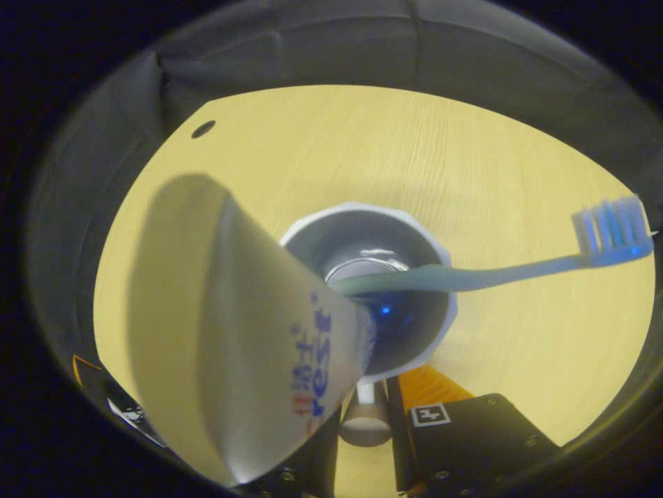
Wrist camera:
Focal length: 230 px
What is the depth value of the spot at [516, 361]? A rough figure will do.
127 mm

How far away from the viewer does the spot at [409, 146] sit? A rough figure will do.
212 mm

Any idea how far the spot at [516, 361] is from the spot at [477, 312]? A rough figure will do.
78 mm

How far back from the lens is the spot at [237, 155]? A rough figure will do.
251 mm

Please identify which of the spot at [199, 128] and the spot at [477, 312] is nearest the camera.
The spot at [477, 312]

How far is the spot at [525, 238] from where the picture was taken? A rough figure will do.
161 mm

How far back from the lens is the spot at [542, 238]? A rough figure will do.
156 mm

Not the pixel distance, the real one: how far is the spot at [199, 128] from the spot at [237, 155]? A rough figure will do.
197 mm

